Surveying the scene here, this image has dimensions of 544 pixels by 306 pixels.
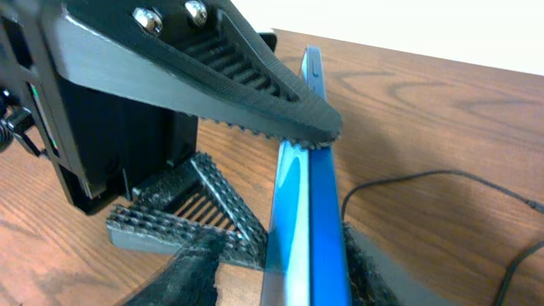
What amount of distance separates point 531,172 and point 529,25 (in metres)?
0.206

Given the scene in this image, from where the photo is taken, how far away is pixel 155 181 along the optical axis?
14.9cm

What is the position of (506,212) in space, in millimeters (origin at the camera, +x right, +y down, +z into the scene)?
(285, 73, 329)

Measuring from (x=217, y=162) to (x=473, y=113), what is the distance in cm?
39.1

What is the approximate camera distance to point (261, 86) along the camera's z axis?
0.283 ft

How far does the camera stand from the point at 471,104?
1.364 ft

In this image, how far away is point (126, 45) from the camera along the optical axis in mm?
65

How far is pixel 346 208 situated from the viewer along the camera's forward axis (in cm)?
35.7

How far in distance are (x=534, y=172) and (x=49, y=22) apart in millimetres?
486

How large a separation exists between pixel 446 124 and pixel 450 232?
16.4 cm

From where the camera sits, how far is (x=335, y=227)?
62 mm

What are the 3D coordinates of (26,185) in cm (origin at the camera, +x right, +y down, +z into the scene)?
(-39.8, 5.6, 44.8)

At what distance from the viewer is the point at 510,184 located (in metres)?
0.345

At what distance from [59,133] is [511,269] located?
0.412 meters

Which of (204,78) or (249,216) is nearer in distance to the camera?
(204,78)

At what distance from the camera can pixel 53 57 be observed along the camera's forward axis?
0.068 m

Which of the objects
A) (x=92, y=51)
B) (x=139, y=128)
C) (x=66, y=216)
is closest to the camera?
(x=92, y=51)

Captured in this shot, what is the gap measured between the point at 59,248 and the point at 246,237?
1.254 feet

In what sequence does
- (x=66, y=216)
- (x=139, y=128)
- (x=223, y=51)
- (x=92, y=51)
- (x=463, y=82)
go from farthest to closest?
(x=463, y=82) > (x=66, y=216) > (x=139, y=128) > (x=223, y=51) > (x=92, y=51)

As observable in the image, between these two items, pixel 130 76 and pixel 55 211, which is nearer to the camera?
pixel 130 76

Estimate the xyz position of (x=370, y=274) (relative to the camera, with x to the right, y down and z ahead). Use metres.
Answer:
(0.023, 0.028, 0.063)

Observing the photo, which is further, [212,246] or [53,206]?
[53,206]

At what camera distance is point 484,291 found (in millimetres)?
290
